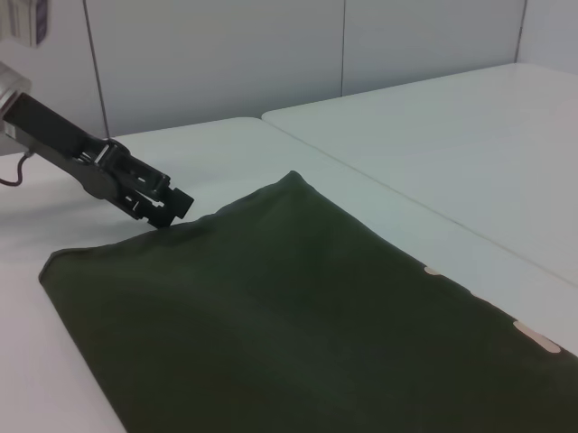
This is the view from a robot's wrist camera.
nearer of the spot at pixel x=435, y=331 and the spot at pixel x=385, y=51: the spot at pixel x=435, y=331
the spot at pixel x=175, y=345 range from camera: 36.1 centimetres
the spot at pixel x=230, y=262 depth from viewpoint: 44.7 centimetres
